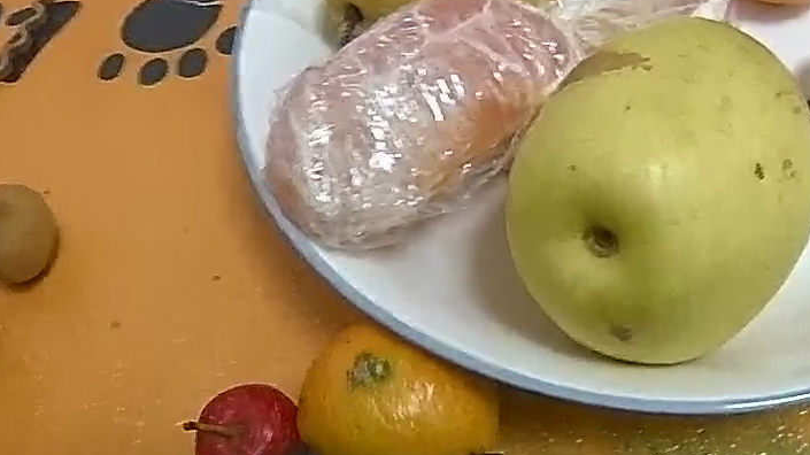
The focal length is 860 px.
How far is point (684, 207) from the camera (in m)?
0.134
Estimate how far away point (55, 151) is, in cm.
25.8
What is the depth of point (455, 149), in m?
0.175
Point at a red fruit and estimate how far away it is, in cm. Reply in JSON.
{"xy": [244, 430], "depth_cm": 17.5}
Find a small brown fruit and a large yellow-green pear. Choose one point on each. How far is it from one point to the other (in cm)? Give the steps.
Small brown fruit: at (14, 238), depth ~ 21.7 cm
Large yellow-green pear: at (664, 186), depth ~ 13.5 cm
Offset across the image ~ 14.8 cm
Depth offset = 21.7 - 13.5 = 8.2 cm
Straight-line distance = sqrt(offset across the image**2 + depth offset**2) = sqrt(14.8**2 + 8.2**2) = 16.9 cm
